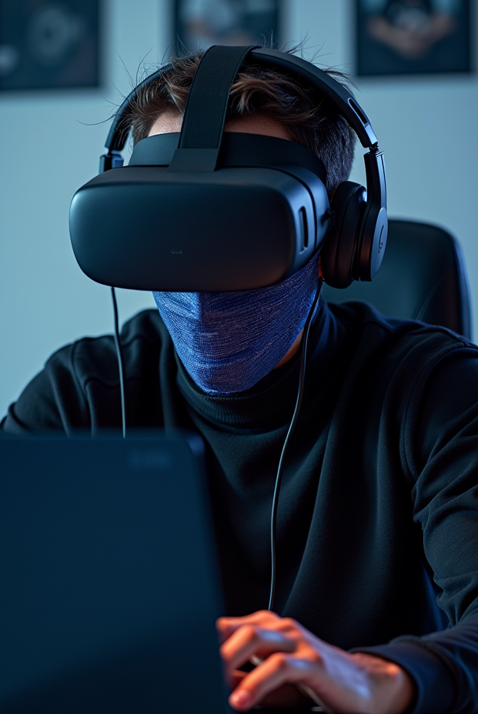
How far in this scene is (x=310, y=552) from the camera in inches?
36.7

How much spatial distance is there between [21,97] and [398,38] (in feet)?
3.51

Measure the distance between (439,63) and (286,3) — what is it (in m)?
0.44

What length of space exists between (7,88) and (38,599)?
220 cm

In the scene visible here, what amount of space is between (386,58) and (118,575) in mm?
2020

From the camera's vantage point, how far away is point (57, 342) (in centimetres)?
237

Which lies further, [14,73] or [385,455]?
[14,73]

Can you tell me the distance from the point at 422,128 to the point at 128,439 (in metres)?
1.97

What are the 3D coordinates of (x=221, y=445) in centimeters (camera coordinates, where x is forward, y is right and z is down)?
(100, -2, 11)

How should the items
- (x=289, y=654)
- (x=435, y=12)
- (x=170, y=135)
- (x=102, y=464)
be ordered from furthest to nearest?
(x=435, y=12) > (x=170, y=135) > (x=289, y=654) > (x=102, y=464)

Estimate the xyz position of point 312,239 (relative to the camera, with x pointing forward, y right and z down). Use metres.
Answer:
(0.74, 0.07, -0.11)

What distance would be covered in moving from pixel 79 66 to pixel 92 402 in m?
1.54

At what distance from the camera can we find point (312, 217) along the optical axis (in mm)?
739

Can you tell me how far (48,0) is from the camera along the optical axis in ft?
7.59

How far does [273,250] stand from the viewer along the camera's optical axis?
26.8 inches

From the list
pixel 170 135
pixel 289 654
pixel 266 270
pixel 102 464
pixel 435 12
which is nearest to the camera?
pixel 102 464

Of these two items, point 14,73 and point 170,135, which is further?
point 14,73

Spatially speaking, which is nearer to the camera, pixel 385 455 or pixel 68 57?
pixel 385 455

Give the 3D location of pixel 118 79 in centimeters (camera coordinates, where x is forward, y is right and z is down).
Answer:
(228, -34, -78)

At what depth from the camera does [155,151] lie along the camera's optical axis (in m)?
0.82

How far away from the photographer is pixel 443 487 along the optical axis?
0.85 m

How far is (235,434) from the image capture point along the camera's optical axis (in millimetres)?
998

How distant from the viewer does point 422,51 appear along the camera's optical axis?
7.04ft
